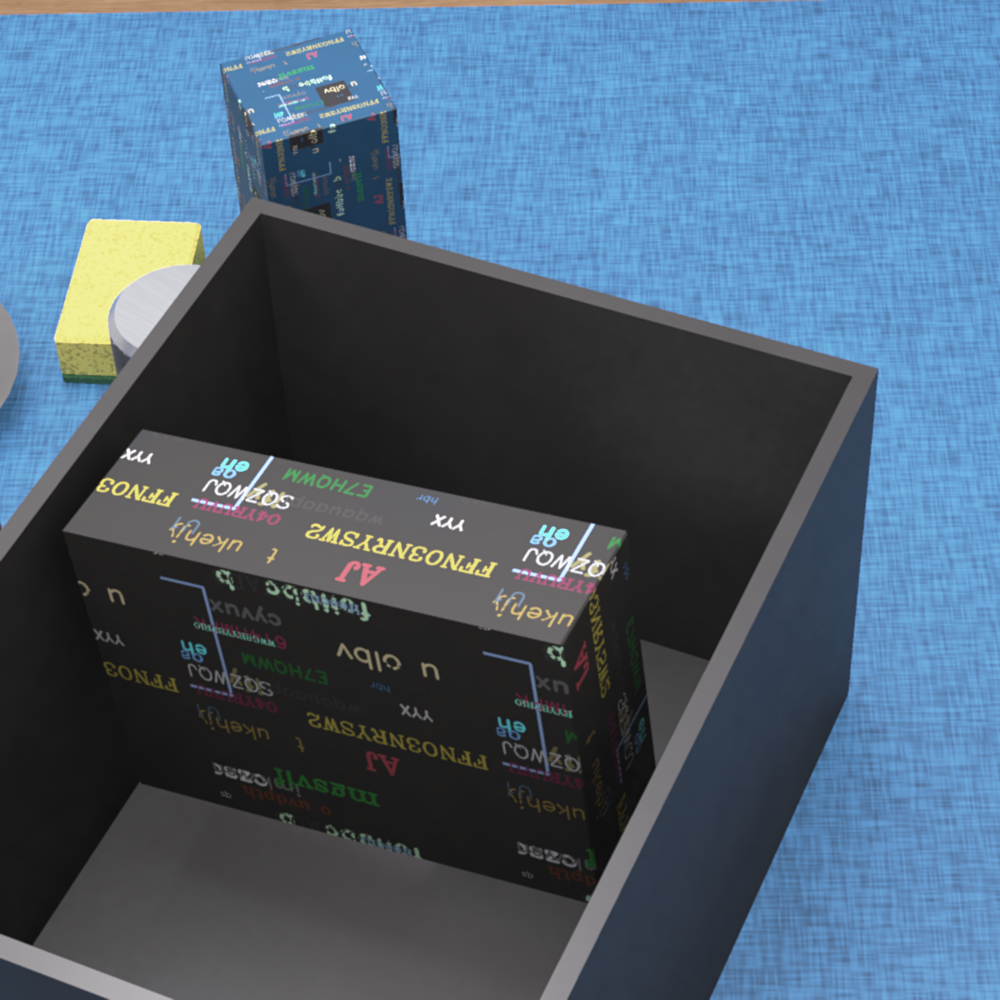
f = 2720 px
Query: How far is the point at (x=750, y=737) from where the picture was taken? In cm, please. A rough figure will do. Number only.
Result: 112
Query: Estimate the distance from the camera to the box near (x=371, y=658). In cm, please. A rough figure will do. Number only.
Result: 108
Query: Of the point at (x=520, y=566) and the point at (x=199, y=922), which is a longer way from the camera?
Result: point at (x=199, y=922)
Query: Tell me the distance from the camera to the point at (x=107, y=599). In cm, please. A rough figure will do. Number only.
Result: 113
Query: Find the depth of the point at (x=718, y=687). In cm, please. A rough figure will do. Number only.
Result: 104
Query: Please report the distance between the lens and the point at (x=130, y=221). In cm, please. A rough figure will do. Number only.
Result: 152
